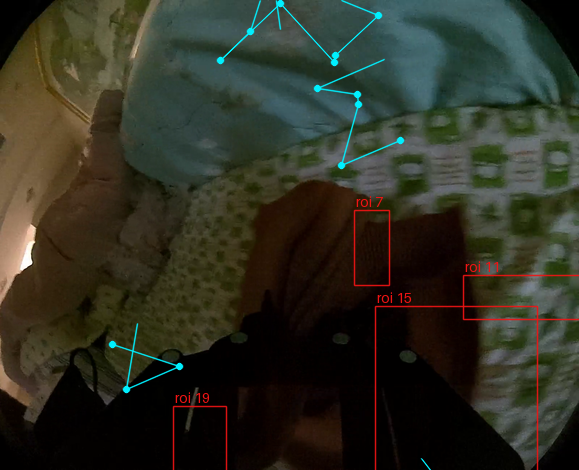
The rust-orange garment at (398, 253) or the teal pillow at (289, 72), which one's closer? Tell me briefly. Closer: the rust-orange garment
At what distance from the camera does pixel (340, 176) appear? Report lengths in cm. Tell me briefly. 25.6 cm or so.
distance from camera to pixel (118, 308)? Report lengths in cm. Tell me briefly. Approximately 63.3 cm.
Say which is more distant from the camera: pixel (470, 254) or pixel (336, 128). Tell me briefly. Pixel (336, 128).
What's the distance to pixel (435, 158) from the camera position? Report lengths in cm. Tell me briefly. Close to 16.5 cm.
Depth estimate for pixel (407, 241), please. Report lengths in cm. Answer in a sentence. It's roughly 15.8 cm from the lens.
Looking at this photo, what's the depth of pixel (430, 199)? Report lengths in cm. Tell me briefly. Looks like 18.8 cm.
